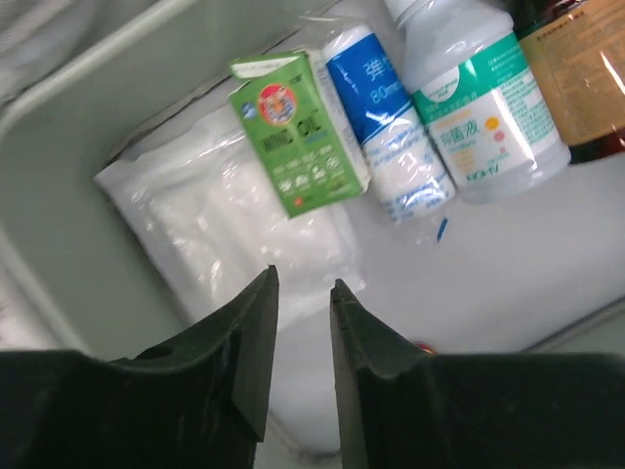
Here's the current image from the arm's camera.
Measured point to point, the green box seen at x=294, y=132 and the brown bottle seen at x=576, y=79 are 11.0 cm apart.
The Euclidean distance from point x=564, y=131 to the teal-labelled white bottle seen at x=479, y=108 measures 4.2 cm.
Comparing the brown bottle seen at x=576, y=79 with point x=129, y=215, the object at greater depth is point x=129, y=215.
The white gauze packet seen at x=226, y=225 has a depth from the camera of 17.7 cm.
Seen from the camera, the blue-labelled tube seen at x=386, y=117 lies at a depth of 15.5 cm.
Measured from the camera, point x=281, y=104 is 14.6 cm away.
